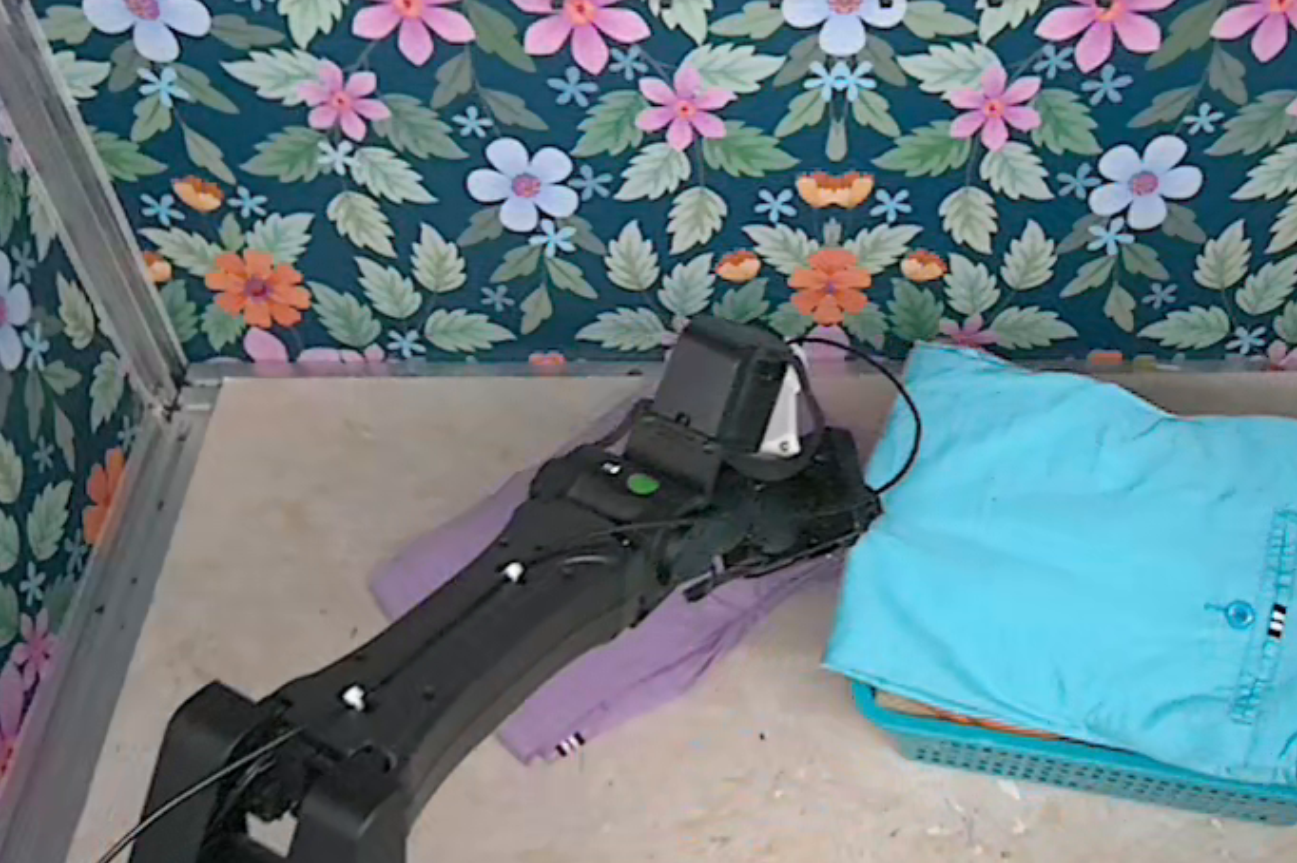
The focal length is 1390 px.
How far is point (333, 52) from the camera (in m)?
1.025
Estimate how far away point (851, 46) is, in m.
1.031
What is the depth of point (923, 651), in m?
0.838
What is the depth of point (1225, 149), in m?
1.103
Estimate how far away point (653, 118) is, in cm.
107.3
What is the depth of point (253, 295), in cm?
120.8
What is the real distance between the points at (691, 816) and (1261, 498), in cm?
43.7
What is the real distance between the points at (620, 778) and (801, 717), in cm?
13.8
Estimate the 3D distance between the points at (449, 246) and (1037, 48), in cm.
49.9
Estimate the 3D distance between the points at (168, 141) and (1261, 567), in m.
0.861
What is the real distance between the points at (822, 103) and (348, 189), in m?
0.387
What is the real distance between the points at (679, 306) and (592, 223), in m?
0.113
